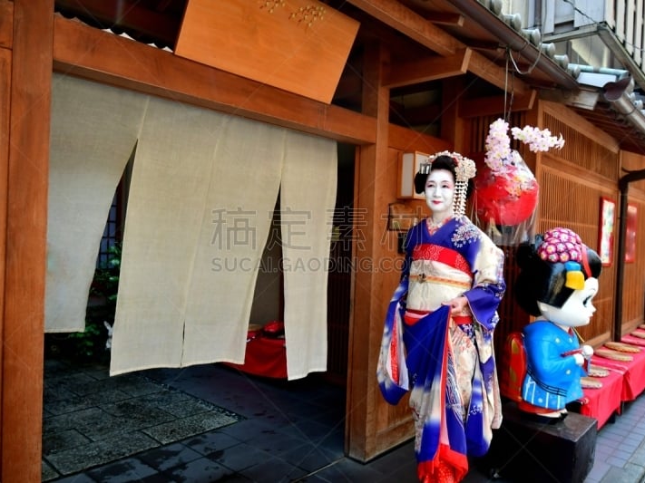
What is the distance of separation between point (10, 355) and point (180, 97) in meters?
1.88

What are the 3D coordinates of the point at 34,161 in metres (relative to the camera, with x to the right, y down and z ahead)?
(-1.51, -0.42, 2.50)

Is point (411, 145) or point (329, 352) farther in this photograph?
point (329, 352)

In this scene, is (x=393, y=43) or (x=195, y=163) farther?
(x=393, y=43)

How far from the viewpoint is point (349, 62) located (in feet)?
16.9

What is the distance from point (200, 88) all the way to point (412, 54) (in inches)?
99.9

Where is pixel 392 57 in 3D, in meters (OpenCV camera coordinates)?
(0.72, -1.90, 4.95)

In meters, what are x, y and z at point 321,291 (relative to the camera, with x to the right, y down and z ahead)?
(-0.01, 0.49, 4.68)

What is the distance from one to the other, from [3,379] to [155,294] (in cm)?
119

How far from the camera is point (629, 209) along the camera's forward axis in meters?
8.93

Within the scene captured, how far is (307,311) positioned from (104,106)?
2.50 metres

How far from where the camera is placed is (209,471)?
4586 millimetres

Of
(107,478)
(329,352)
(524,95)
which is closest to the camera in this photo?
(107,478)

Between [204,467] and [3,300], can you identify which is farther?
[204,467]

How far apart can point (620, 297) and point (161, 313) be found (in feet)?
27.1

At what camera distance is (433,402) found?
3.53 m

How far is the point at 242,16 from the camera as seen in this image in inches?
126

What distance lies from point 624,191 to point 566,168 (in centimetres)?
309

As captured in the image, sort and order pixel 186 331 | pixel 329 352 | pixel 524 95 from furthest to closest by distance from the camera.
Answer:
1. pixel 329 352
2. pixel 524 95
3. pixel 186 331

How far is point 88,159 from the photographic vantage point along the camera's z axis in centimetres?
313

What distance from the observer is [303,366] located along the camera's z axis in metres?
4.57

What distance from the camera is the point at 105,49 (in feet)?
9.17

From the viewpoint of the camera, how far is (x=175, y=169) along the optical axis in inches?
138
